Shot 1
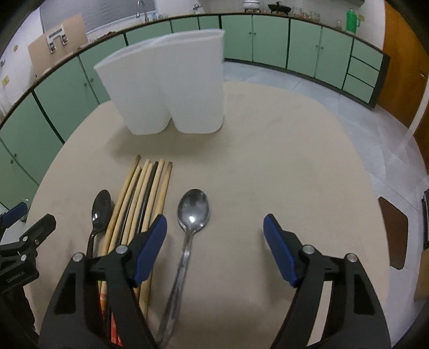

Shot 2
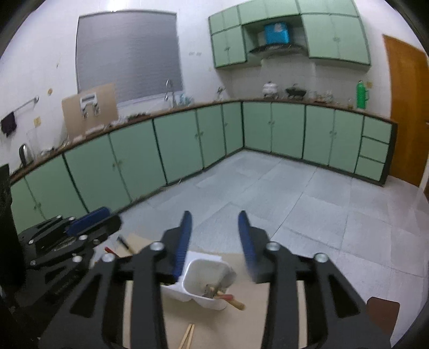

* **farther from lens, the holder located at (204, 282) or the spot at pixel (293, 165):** the spot at pixel (293, 165)
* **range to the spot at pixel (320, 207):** 116 cm
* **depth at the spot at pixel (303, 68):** 171 cm
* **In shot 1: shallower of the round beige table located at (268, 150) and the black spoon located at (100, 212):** the black spoon
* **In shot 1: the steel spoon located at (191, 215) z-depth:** 13 cm
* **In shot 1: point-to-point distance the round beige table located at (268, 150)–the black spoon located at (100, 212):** 19 cm
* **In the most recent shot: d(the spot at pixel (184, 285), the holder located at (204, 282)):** 4 cm
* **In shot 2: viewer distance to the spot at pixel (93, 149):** 105 cm
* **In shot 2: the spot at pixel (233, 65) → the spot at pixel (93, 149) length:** 225 cm
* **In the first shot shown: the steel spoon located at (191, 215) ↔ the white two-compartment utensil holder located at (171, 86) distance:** 13 cm
